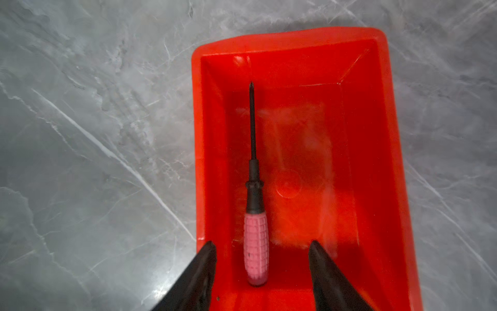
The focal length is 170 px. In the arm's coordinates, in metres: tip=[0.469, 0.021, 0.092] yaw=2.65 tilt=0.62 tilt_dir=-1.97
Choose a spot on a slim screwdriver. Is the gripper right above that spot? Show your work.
Slim screwdriver: pixel (253, 183)
Where the gripper would land: (255, 229)
Error right in the picture ~ -0.003 m
Error up in the picture ~ 0.035 m
Picture right, in the arm's axes = (cos(yaw), sin(yaw)) = (cos(2.65), sin(2.65)) = (-0.882, 0.472)
Picture up, in the arm's axes = (-sin(yaw), cos(yaw)) = (-0.472, -0.882)
Move = error right * picture right + error up * picture up = -0.003 * (-0.882, 0.472) + 0.035 * (-0.472, -0.882) = (-0.014, -0.032) m
Goal = tip + move = (0.469, 0.021) + (-0.014, -0.032) = (0.455, -0.011) m
Distance to move = sqrt((-0.014)**2 + (-0.032)**2) = 0.035 m
Lined up (within 0.02 m)? 0.035 >= 0.02, so no
